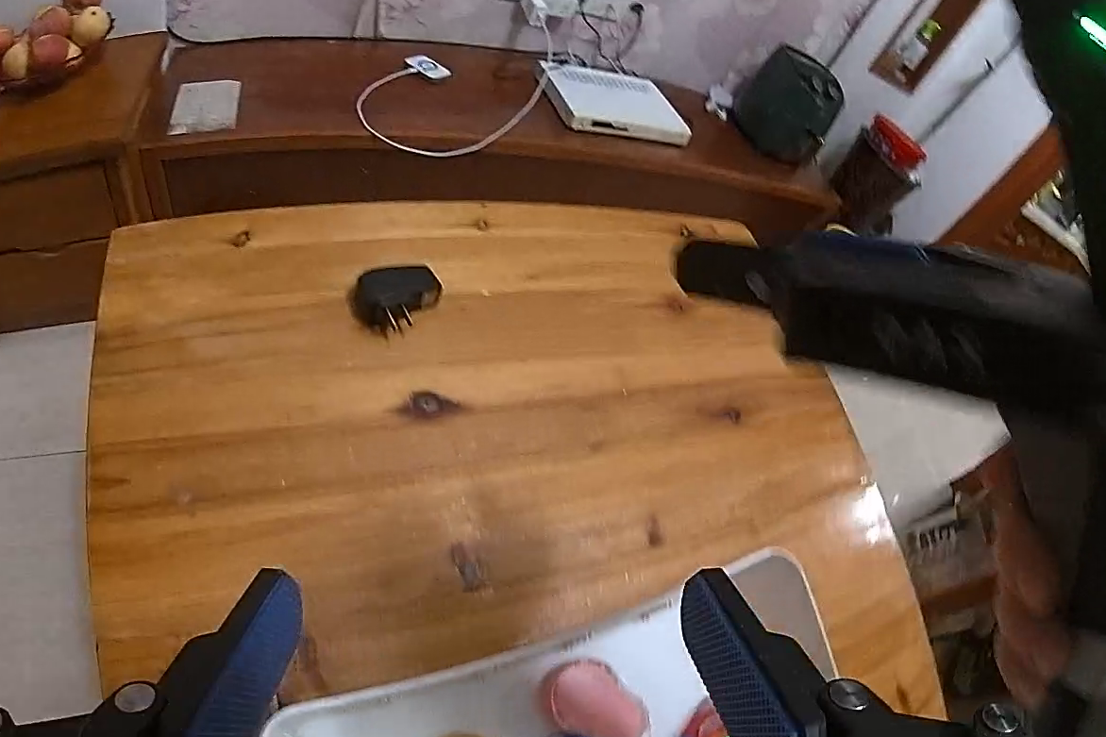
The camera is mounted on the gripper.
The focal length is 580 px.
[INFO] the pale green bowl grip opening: Not in this picture.
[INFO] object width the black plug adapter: 6.2 cm.
